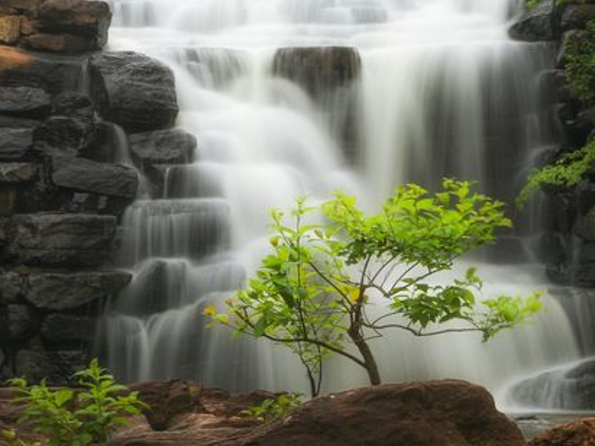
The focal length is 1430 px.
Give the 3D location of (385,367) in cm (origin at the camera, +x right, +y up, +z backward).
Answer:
(112, -184, -1834)

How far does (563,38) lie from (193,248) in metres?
7.34

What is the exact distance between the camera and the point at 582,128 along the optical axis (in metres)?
22.5

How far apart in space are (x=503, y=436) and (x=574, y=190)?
12560 millimetres

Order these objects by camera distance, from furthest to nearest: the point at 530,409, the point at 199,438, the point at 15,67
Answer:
the point at 15,67
the point at 530,409
the point at 199,438

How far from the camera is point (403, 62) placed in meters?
23.4

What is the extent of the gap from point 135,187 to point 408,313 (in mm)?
10080

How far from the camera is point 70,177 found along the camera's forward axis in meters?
20.5

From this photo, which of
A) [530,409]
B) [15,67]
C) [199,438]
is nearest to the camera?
[199,438]

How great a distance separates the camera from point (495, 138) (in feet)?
74.7

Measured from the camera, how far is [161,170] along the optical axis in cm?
2105

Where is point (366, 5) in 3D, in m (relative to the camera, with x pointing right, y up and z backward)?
(1.32, 4.16, -27.76)

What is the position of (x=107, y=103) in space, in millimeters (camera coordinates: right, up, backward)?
(-2825, 1780, -21322)

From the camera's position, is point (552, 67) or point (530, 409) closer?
point (530, 409)

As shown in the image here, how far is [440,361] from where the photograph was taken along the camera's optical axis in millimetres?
18673

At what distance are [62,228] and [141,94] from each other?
104 inches

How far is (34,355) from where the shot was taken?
19.6 meters

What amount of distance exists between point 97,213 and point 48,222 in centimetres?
77

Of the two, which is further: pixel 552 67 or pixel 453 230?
pixel 552 67

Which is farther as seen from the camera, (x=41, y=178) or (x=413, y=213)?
(x=41, y=178)

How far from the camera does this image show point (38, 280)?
1949cm

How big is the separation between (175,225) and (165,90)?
7.73ft

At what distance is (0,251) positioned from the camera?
20.1m
